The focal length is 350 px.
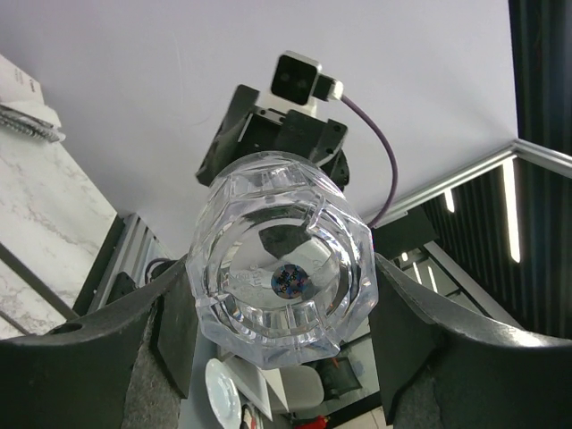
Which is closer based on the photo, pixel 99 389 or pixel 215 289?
pixel 99 389

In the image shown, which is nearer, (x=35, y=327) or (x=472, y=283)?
(x=35, y=327)

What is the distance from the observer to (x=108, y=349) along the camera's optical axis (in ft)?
0.210

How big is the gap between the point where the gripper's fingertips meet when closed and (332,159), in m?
0.195

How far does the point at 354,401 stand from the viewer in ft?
13.012

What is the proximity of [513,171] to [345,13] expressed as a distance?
8.928 ft

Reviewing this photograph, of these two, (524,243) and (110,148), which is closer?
(110,148)

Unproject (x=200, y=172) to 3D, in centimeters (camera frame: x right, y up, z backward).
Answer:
(-7.1, 3.4, -27.5)

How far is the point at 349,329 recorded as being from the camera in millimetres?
120

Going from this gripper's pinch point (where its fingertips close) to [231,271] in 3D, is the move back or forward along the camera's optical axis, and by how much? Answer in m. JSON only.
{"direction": "back", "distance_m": 0.035}

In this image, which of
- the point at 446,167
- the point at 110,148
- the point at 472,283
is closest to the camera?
the point at 110,148

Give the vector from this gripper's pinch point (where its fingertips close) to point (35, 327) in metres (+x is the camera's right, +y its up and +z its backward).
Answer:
(-0.293, -0.110, -0.250)

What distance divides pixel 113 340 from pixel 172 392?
0.041 meters

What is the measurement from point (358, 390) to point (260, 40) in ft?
13.870

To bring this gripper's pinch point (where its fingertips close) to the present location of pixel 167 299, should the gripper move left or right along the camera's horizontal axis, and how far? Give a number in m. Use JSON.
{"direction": "left", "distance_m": 0.032}

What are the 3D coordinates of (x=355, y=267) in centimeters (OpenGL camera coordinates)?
(2.1, -1.7, -11.5)

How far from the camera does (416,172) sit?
34.84 inches

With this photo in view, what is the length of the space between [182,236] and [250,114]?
1.934 ft

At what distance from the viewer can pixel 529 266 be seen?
10.797 feet

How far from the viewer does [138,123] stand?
0.699m

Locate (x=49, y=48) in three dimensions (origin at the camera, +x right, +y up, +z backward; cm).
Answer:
(-42.5, 29.4, -60.9)

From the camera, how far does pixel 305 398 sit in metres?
1.863

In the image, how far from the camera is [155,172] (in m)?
0.754

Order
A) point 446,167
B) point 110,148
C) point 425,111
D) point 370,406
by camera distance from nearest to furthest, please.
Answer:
point 110,148, point 425,111, point 446,167, point 370,406

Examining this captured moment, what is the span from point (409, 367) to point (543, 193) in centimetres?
329.9

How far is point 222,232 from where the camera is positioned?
110mm

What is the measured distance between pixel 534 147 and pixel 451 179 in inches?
7.83
